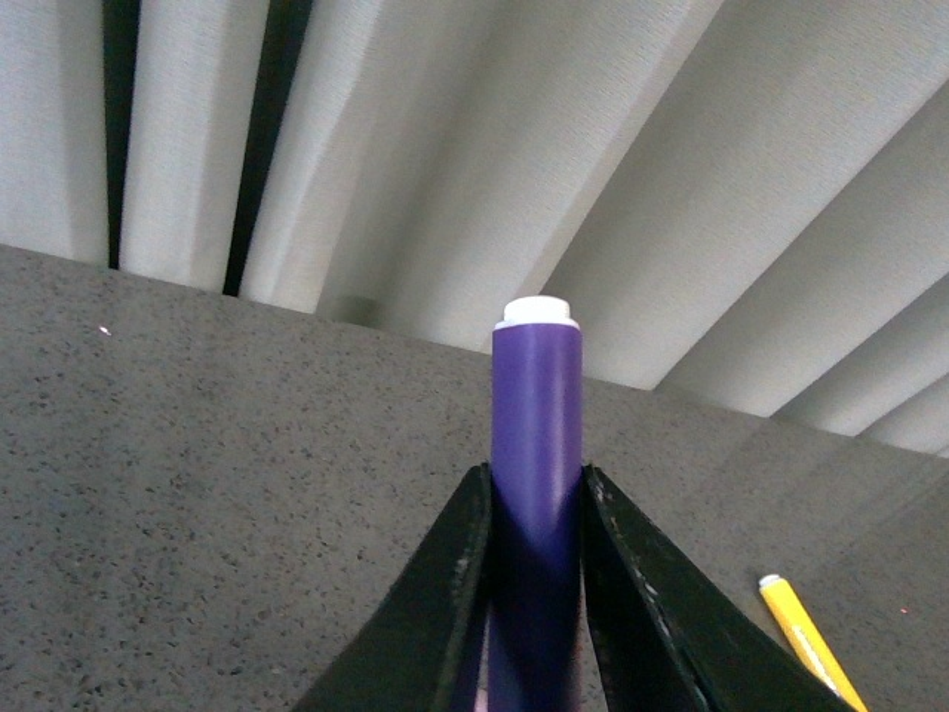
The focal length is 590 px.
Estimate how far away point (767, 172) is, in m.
0.337
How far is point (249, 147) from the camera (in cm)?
30.0
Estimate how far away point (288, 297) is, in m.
0.346
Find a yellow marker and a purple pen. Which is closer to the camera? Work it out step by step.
Yellow marker: at (786, 607), depth ≈ 33.4 cm
Purple pen: at (539, 341), depth ≈ 9.3 cm
Compare the depths: 9.3 < 33.4
Closer to the camera: purple pen
